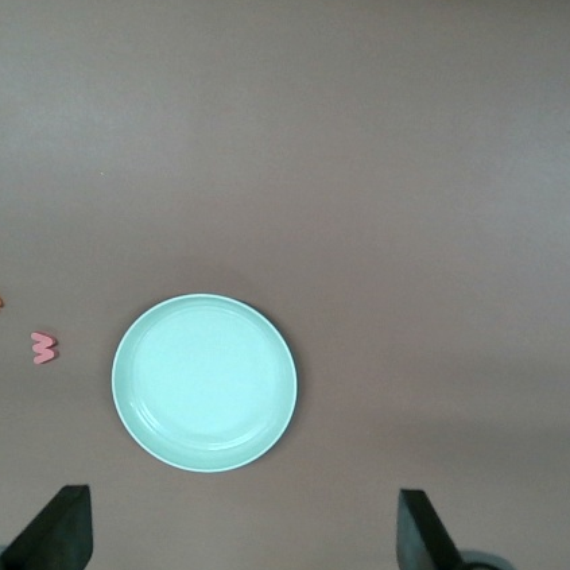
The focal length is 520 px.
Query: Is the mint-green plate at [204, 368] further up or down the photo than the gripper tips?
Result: up
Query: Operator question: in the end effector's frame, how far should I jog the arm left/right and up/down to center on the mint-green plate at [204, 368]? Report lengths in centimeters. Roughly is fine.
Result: left by 7 cm and down by 5 cm
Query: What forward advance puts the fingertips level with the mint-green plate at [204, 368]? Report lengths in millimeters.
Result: 409 mm
